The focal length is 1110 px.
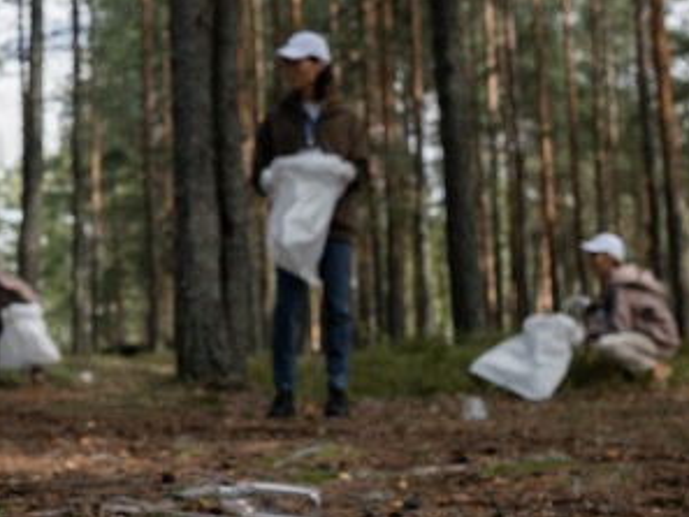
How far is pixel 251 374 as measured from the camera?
11.2 meters

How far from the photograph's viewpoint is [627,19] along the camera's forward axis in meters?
36.6

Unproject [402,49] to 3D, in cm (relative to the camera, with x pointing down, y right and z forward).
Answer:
(-465, 125, 2544)

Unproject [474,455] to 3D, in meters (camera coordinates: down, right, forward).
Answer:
(0.96, 0.62, 5.46)

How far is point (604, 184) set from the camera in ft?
109

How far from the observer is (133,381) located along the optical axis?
12.8m

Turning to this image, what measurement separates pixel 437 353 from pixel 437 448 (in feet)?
18.7

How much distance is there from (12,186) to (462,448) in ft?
195

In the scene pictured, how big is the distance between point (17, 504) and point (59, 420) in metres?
3.87

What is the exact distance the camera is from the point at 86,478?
4.59m

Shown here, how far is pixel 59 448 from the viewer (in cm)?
579

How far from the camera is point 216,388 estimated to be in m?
9.77

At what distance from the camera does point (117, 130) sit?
3155 cm

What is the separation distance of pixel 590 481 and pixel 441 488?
23.5 inches

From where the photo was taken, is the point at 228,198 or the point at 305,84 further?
the point at 228,198

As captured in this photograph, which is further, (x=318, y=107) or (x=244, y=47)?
(x=244, y=47)

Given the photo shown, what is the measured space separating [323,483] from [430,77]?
83.0 ft

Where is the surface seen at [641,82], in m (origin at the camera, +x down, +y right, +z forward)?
(-3.62, 6.08, 24.10)

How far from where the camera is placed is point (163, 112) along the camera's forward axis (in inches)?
1166

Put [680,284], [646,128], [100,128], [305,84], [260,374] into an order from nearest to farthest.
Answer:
1. [305,84]
2. [260,374]
3. [680,284]
4. [646,128]
5. [100,128]

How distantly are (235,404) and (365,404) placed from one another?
102 centimetres

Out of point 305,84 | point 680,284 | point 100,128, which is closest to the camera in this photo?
point 305,84

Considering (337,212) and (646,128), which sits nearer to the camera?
(337,212)
